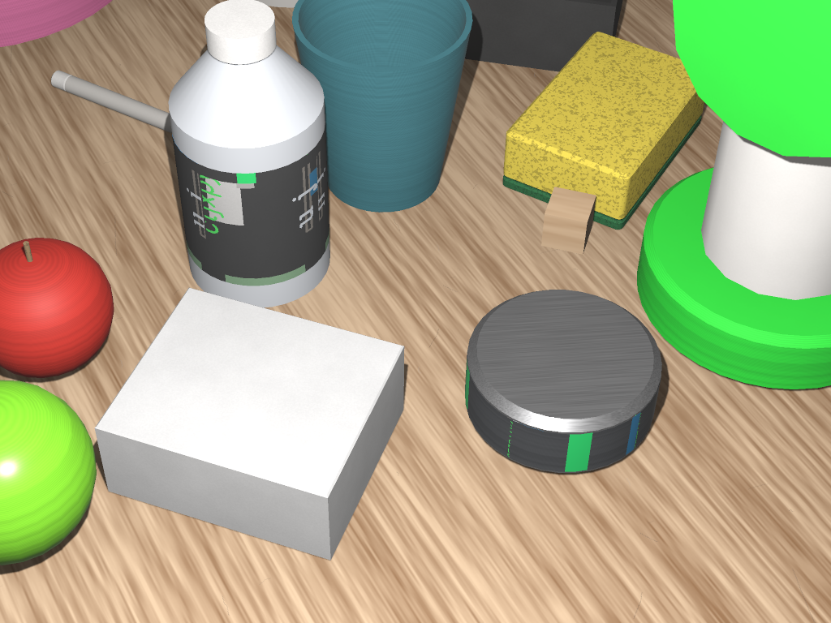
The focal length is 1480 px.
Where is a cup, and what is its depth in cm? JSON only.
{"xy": [385, 104], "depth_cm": 69.5}
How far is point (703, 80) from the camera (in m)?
0.599
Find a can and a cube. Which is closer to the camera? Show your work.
Can: at (561, 380), depth ≈ 63.0 cm
Cube: at (568, 220), depth ≈ 72.4 cm
Depths: 63.0 < 72.4
Closer to the camera: can
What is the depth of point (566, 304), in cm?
66.3
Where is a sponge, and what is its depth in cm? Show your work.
Pixel: (604, 127)
Edges: (545, 87), (662, 174)
Span in pixels = √((662 - 545)² + (174 - 87)²) = 146 px
True span ≈ 7.6 cm
Depth = focal length · true span / span in pixels = 1480 · 7.6 / 146 = 77.0 cm
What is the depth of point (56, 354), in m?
0.644
